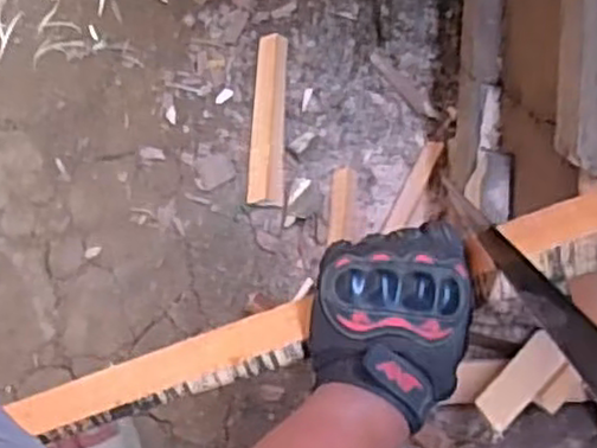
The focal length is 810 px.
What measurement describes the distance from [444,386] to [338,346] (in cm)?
7.2

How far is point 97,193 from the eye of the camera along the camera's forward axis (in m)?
0.806

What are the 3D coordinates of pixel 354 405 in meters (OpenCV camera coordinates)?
(0.032, 0.105, 0.469)

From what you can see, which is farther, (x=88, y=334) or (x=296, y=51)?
(x=296, y=51)

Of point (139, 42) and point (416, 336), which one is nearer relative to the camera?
point (416, 336)

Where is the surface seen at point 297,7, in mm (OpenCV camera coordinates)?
(-2, -227, 865)

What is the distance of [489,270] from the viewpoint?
0.546m

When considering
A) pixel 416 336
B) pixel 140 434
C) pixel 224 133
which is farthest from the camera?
pixel 224 133

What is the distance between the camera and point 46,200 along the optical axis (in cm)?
80.2

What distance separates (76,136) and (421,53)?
36.8 cm

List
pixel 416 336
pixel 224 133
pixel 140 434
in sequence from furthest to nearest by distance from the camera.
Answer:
pixel 224 133
pixel 140 434
pixel 416 336

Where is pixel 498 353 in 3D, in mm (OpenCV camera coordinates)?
(187, 123, 781)

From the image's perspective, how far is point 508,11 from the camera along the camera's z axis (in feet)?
2.543

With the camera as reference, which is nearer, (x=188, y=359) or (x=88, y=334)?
(x=188, y=359)

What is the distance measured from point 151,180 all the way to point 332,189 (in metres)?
0.182

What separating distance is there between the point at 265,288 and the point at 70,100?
283 millimetres

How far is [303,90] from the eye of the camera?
836 millimetres

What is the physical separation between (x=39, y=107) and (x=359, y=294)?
0.473 metres

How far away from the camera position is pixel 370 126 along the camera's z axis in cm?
84.3

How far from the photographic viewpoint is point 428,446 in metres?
0.756

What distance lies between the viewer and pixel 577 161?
1.979 feet

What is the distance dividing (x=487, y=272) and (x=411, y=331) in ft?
0.251

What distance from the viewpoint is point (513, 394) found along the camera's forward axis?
2.291ft
